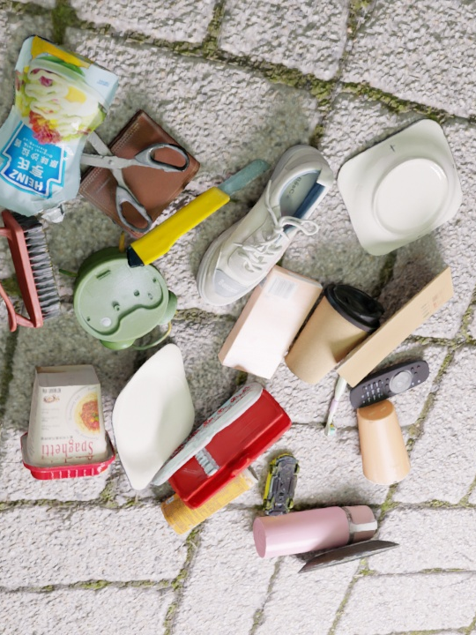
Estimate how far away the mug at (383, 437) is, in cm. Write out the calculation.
Opposite edges: (369, 405), (391, 484)
Physical size parallel to the image plane ~ 12.9 cm
Size in pixels = sqrt((391 - 369)**2 + (484 - 405)**2) = 82 px
Focal length ~ 810 px
Distance from the camera = focal length * physical size / size in pixels = 810 * 12.9 / 82 = 127.4 cm
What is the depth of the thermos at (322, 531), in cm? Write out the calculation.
Opposite edges: (253, 539), (376, 521)
Physical size parallel to the image plane ~ 20.3 cm
Size in pixels = sqrt((376 - 253)**2 + (539 - 521)**2) = 124 px
Distance from the camera = focal length * physical size / size in pixels = 810 * 20.3 / 124 = 132.6 cm
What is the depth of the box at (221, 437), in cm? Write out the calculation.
Opposite edges: (175, 492), (274, 399)
Physical size parallel to the image plane ~ 19.4 cm
Size in pixels = sqrt((274 - 175)**2 + (492 - 399)**2) = 136 px
Distance from the camera = focal length * physical size / size in pixels = 810 * 19.4 / 136 = 115.5 cm
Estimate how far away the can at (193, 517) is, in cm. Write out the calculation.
Opposite edges: (169, 526), (250, 468)
Physical size parallel to the image plane ~ 15.0 cm
Size in pixels = sqrt((250 - 169)**2 + (526 - 468)**2) = 100 px
Distance from the camera = focal length * physical size / size in pixels = 810 * 15.0 / 100 = 121.5 cm
